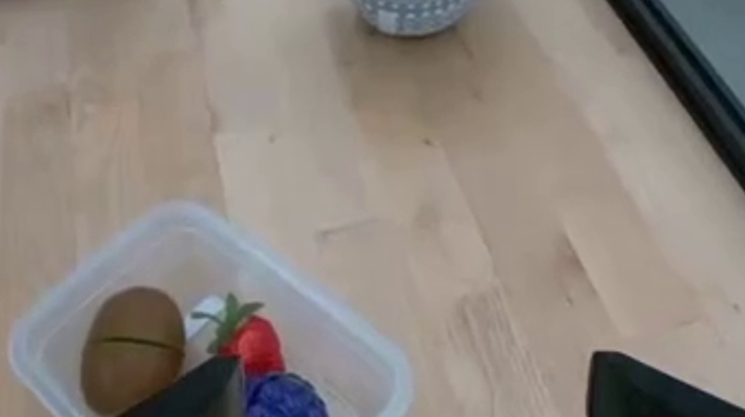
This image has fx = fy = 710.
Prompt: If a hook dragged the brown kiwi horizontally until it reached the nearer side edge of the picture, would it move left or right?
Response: Left.

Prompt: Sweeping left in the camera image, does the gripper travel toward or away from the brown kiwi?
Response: Toward.

